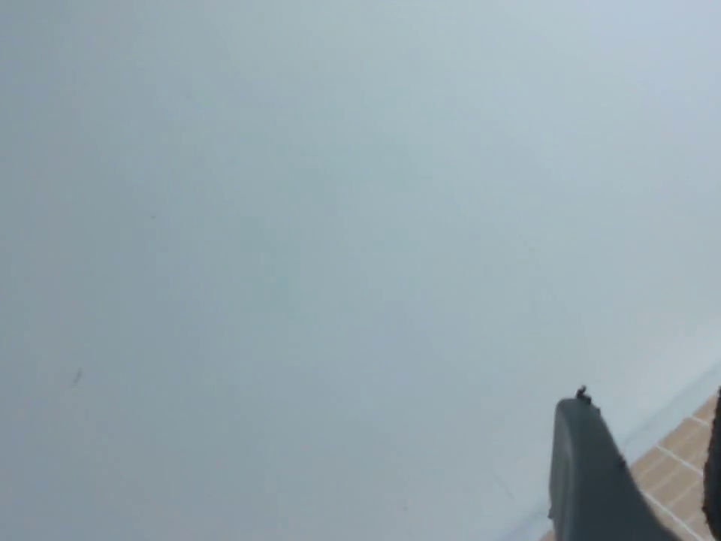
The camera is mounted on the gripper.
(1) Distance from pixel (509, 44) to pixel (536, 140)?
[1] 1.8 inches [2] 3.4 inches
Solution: 2
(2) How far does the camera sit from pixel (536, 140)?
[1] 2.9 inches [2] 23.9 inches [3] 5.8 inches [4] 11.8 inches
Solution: 2
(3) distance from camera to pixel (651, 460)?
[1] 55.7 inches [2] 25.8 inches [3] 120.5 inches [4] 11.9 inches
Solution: 2
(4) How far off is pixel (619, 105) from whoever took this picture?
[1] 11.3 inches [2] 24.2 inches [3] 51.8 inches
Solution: 2
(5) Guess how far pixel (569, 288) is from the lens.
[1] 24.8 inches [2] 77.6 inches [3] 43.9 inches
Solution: 1
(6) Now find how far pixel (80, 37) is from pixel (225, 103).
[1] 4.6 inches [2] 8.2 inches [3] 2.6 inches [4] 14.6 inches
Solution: 1
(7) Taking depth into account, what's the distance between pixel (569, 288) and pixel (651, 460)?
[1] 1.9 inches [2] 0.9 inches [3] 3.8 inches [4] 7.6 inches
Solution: 4
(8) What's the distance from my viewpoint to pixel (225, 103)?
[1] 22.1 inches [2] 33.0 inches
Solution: 1
